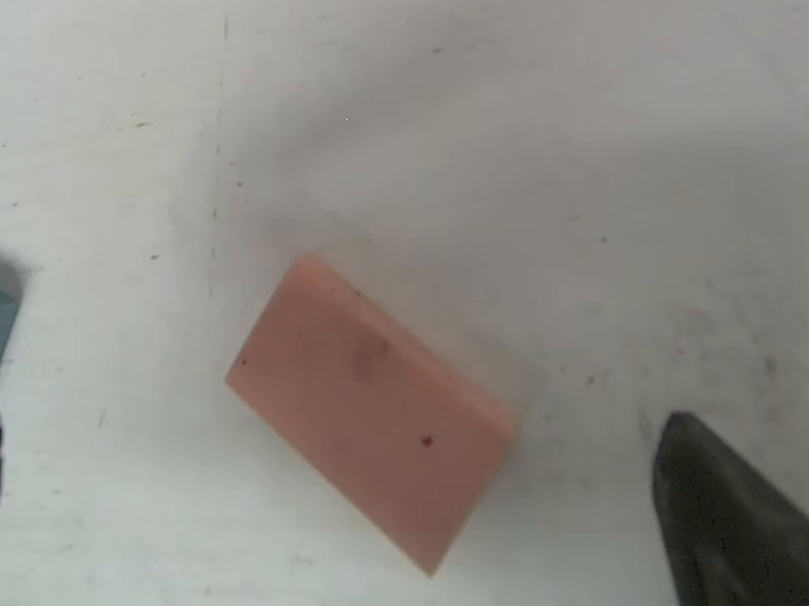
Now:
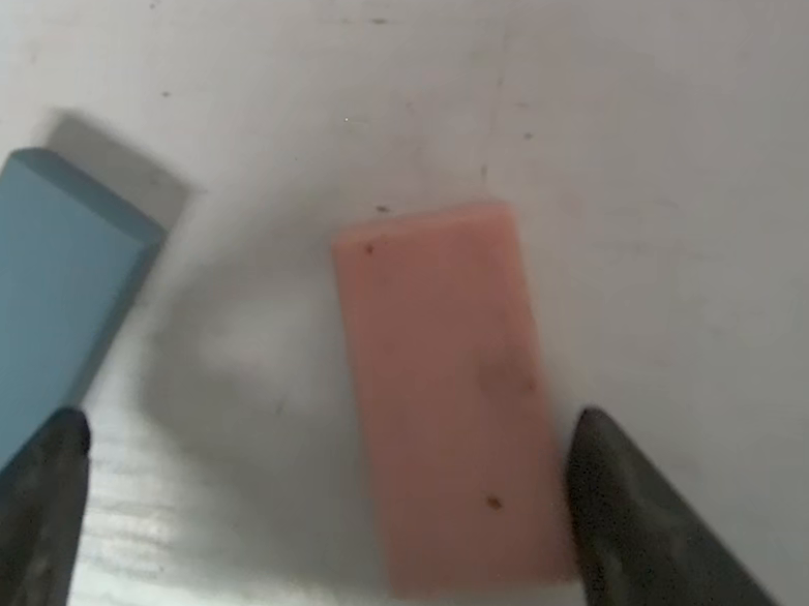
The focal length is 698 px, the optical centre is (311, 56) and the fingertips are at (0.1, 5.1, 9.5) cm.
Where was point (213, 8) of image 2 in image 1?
[40, 139]
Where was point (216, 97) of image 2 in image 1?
[46, 200]
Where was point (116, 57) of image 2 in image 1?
out of view
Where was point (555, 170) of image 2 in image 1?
[262, 204]
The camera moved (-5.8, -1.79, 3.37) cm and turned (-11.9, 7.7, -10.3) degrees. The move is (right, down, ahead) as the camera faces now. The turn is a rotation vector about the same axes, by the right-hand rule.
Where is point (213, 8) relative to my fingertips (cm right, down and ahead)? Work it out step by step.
In image 1: (40, 139)
Lens distortion: small
Without the rotation = (40, 139) rotated by (11.9, -7.7, 10.3) degrees = (-74, -68)
Disparity in x = -74 - 213 = -287 px
Pixels from centre = -74 - 311 = -385 px
Depth = (focal length * move right - pixels from centre * move ahead) / disparity = (698 * (-5.8) - (-385) * 3.37) / (-287) = (-4048.4 - (-1297.45)) / (-287) = -2750.95 / (-287) = 9.6 cm
Right of the camera = (x - centre x) * depth / focal length = (213 - 311) * 9.6 / 698 = -1.3 cm
Down from the camera = (y - centre y) * depth / focal length = (8 - 56) * 9.6 / 698 = -0.7 cm
From the fingertips = (right, down, depth) - fingertips = (-1.3, -0.7, 9.6) - (0.1, 5.1, 9.5) = (-1.4, -5.8, 0.1) cm
Between the fingers? no
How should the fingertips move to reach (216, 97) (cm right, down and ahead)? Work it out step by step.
In image 1: (46, 200)
Lens distortion: small
Without the rotation = (46, 200) rotated by (11.9, -7.7, 10.3) degrees = (-73, -3)
Disparity in x = -73 - 216 = -289 px
Pixels from centre = -73 - 311 = -384 px
Depth = (focal length * move right - pixels from centre * move ahead) / disparity = (698 * (-5.8) - (-384) * 3.37) / (-289) = (-4048.4 - (-1294.08)) / (-289) = -2754.32 / (-289) = 9.5 cm
Right of the camera = (x - centre x) * depth / focal length = (216 - 311) * 9.5 / 698 = -1.3 cm
Down from the camera = (y - centre y) * depth / focal length = (97 - 56) * 9.5 / 698 = 0.6 cm
From the fingertips = (right, down, depth) - fingertips = (-1.3, 0.6, 9.5) - (0.1, 5.1, 9.5) = (-1.4, -4.5, 0.0) cm
Between the fingers? no
